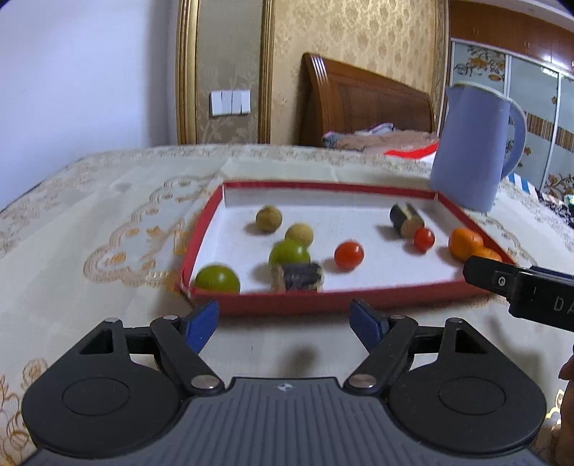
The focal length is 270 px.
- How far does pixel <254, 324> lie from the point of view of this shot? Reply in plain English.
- 18.9 centimeters, roughly.
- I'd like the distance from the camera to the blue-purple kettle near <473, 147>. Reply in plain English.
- That's 37.0 centimeters.
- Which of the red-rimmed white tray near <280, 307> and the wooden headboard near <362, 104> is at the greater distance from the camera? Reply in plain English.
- Probably the wooden headboard.
